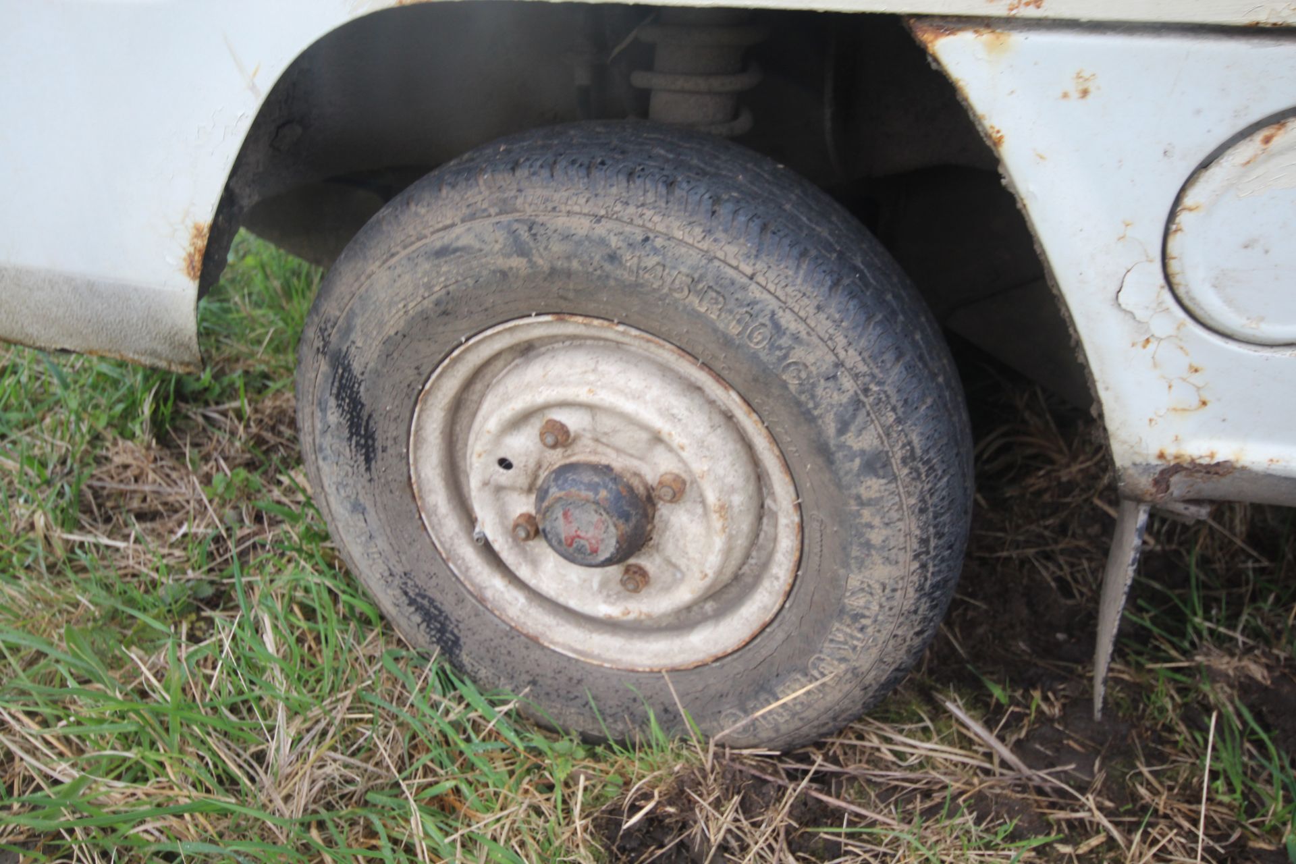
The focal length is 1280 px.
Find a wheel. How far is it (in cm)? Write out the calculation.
Location: (639, 433)
Edge pixels: (333, 267), (945, 604)
Apparent span = √((945 - 333)² + (604 - 267)²) = 699 px
Real span ≈ 46.6 cm
Distance = focal length × real span / apparent span = 1280 × 46.6 / 699 = 85.3 cm
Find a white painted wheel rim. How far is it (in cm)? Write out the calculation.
Location: (635, 437)
Edge pixels: (433, 374), (779, 604)
Apparent span = √((779 - 433)² + (604 - 374)²) = 415 px
Real span ≈ 28.9 cm
Distance = focal length × real span / apparent span = 1280 × 28.9 / 415 = 89.1 cm
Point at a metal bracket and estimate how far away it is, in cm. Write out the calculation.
Location: (1118, 590)
Edge pixels: (1094, 717), (1135, 501)
Apparent span = √((1135 - 1094)² + (717 - 501)²) = 220 px
Real span ≈ 14.0 cm
Distance = focal length × real span / apparent span = 1280 × 14.0 / 220 = 81.5 cm
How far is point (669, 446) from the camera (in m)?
0.860
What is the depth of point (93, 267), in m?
0.872
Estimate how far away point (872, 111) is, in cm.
98.7
